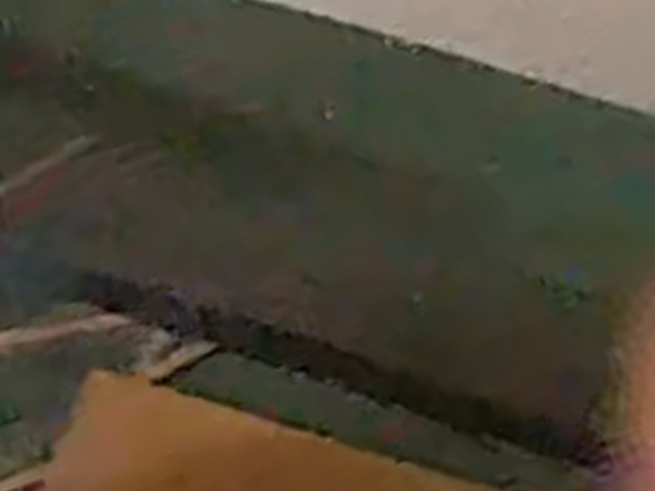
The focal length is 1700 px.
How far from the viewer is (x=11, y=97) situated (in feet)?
3.001

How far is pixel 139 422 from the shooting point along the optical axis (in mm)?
904

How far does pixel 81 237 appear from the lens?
0.918m

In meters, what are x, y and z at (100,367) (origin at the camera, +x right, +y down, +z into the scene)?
(-0.123, 0.066, 0.913)

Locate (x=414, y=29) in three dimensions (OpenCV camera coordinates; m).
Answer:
(0.031, -0.077, 0.617)

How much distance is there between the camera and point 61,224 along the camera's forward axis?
0.918 metres

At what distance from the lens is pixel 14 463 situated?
0.889 metres

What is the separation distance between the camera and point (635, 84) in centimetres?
59.7

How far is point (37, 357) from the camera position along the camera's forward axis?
912 millimetres

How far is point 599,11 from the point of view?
59.3 cm

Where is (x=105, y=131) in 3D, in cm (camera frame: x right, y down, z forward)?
(-12.0, -6.2, 91.3)

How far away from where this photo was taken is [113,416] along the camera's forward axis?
90.5 centimetres
